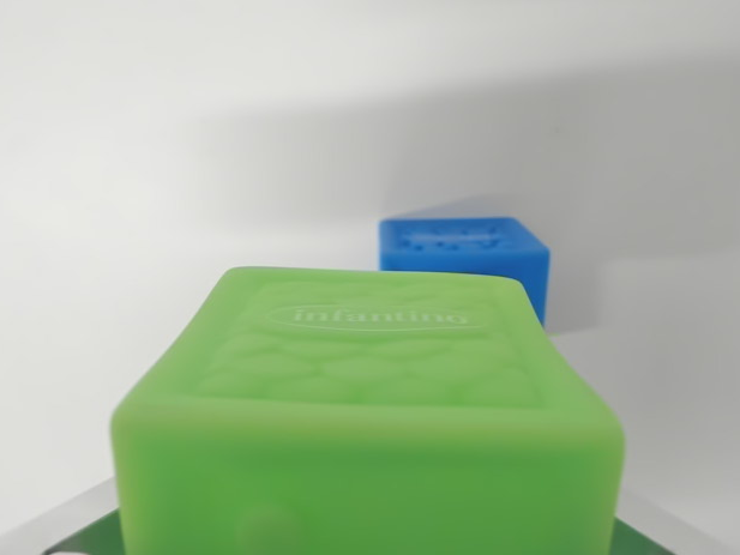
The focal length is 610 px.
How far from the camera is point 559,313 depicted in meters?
0.249

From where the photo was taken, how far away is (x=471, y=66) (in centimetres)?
22.3

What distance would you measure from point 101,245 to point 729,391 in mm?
266

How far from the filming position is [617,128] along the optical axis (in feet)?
0.749

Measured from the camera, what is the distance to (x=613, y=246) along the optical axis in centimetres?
24.1

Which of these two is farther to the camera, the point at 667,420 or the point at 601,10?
the point at 667,420

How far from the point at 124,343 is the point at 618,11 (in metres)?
0.230

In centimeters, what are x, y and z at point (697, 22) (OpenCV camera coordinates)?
(11.7, -9.2, 21.8)

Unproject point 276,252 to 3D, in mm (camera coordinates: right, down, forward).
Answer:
(-37, -10, 244)

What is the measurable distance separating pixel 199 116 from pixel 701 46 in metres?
0.185

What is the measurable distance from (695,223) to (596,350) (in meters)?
0.063

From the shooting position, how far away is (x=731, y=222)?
0.237 m

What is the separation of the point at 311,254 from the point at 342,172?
3.5cm

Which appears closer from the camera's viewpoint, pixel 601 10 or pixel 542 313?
pixel 542 313

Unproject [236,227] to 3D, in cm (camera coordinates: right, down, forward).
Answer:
(-5.3, -2.0, 24.1)

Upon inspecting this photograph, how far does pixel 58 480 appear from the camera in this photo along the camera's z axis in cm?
27.4

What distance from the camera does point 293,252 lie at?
0.244 meters

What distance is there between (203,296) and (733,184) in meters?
0.212

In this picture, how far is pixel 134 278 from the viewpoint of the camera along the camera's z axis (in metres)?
0.248

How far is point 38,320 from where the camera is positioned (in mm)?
253

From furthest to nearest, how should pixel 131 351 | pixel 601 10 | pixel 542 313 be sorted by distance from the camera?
pixel 131 351 → pixel 601 10 → pixel 542 313

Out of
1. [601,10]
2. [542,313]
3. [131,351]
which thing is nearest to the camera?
[542,313]

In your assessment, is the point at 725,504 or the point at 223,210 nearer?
the point at 223,210
